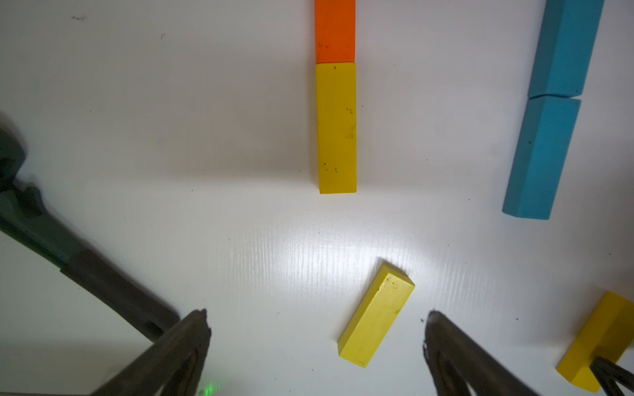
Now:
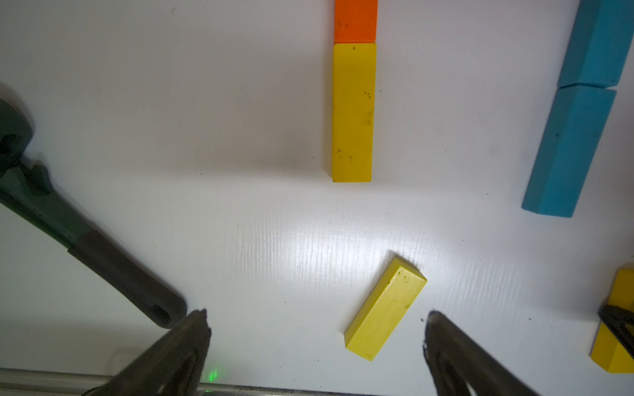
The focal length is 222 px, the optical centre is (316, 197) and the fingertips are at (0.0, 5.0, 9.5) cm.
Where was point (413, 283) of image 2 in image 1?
[402, 288]
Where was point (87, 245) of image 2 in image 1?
[79, 264]
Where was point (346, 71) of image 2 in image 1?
[328, 88]
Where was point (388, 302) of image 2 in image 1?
[379, 308]
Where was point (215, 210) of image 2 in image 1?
[207, 224]
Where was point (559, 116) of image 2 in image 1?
[531, 124]
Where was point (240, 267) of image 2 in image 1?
[233, 280]
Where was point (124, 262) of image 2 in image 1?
[117, 279]
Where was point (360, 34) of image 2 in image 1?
[340, 54]
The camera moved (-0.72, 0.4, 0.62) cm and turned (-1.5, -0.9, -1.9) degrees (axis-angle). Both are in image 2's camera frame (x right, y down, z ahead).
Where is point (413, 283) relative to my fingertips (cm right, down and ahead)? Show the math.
Match in image 1: (402, 288)
Lens distortion: small
Without the rotation = (402, 288) rotated by (1.5, 0.9, 1.9) degrees = (402, 285)
Disparity in x = 402 - 413 = -11 px
Pixels from centre = 402 - 316 = 86 px
Depth = (focal length · move right - pixels from centre · move ahead) / disparity = (222 · (-0.72) - 86 · 0.62) / (-11) = (-159.84 - 53.32) / (-11) = -213.16 / (-11) = 19.4 cm
Right of the camera ≈ 8.5 cm
Down from the camera ≈ 7.1 cm
Offset = (right, down, depth) - fingertips = (8.5, 7.1, 19.4) - (0.0, 5.0, 9.5) = (8.5, 2.1, 9.9) cm
Between the fingers? no
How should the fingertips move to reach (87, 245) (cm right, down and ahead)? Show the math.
Match in image 1: (79, 264)
Lens distortion: small
Without the rotation = (79, 264) rotated by (1.5, 0.9, 1.9) degrees = (86, 249)
Disparity in y = 249 - 245 = 4 px, too small to triangulate
Depth ≈ 18.1 cm
Right of the camera ≈ -18.8 cm
Down from the camera ≈ 3.7 cm
Offset = (right, down, depth) - fingertips = (-18.8, 3.7, 18.1) - (0.0, 5.0, 9.5) = (-18.8, -1.3, 8.6) cm
Between the fingers? no
